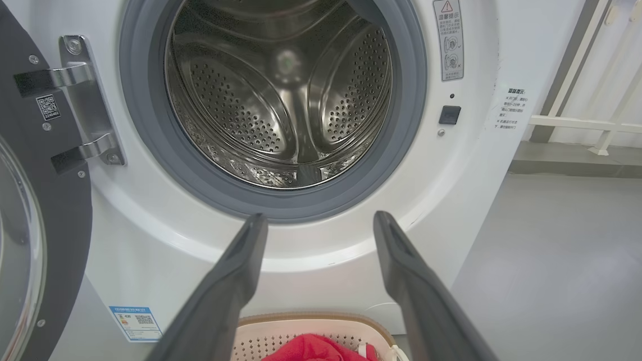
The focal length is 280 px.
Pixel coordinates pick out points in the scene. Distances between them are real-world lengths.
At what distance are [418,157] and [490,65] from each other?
130 mm

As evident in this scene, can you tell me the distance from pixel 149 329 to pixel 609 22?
5.801 ft

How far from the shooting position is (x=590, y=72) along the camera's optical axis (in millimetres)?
1118

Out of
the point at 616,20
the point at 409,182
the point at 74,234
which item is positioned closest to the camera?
the point at 74,234

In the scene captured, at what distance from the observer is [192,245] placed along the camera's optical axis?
0.40 metres

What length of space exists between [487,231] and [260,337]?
0.88 m

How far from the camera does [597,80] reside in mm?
1130

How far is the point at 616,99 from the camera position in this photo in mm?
1155

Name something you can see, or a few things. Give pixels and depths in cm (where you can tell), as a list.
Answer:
- drum (274, 92)
- washing machine door (67, 215): 25.4 cm

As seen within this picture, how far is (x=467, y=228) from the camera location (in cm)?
39.5

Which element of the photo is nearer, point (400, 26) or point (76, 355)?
point (400, 26)

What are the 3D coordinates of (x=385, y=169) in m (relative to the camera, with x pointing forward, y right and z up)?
(0.383, 0.090, 0.015)

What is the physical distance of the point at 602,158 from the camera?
1.26 m

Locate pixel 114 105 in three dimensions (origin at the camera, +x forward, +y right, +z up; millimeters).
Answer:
(301, -230, 84)

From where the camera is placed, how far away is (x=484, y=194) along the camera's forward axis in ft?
1.23

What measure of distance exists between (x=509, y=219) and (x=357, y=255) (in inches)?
37.30

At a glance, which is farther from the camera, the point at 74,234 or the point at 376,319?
the point at 376,319

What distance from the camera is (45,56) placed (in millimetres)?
260
